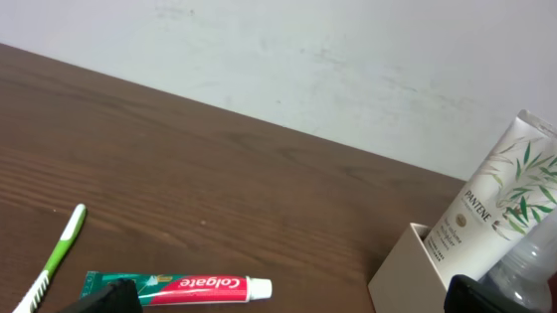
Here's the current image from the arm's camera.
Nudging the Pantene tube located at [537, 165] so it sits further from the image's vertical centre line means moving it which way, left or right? right
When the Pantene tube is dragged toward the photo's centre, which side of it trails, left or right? right
